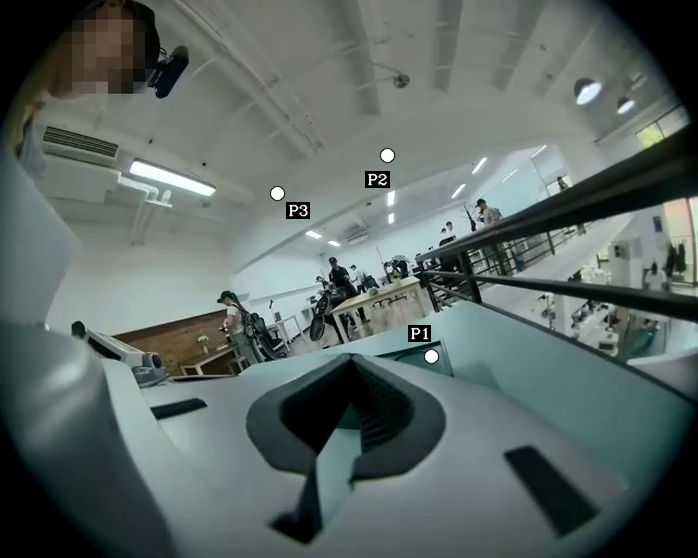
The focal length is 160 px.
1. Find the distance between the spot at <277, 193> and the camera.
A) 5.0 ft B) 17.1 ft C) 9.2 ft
C) 9.2 ft
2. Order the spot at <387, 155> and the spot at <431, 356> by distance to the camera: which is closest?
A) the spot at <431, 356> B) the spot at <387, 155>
A) the spot at <431, 356>
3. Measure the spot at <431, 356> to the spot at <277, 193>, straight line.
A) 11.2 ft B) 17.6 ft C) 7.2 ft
A) 11.2 ft
